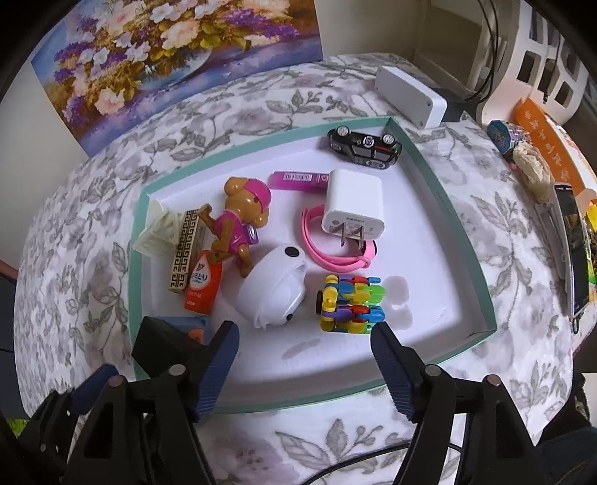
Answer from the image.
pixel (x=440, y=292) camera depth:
16 cm
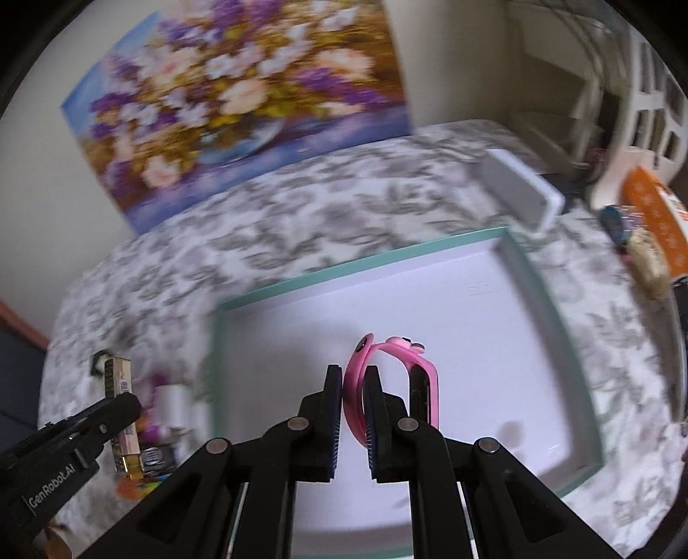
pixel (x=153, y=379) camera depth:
24 cm
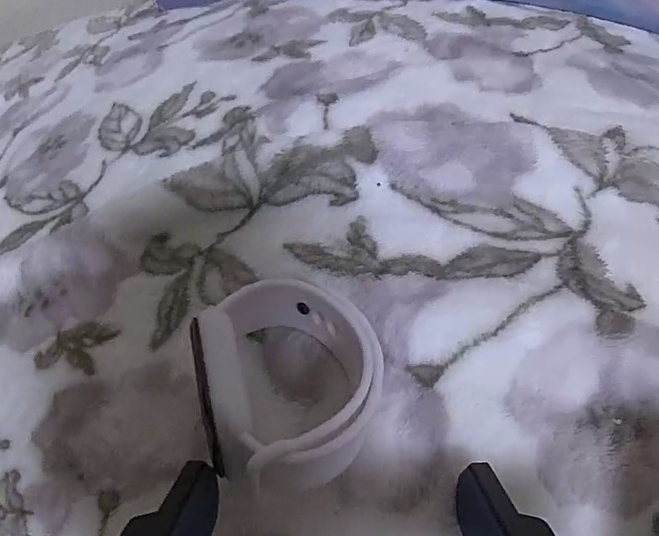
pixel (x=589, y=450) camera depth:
11 cm
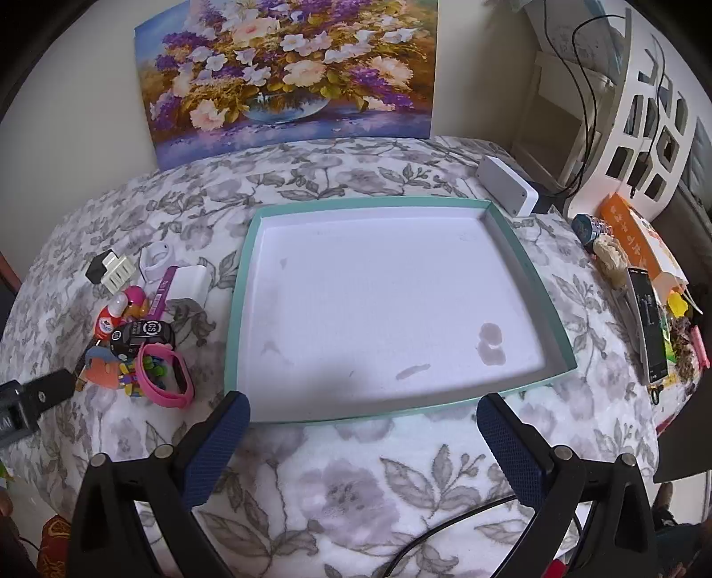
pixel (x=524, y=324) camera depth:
24 cm
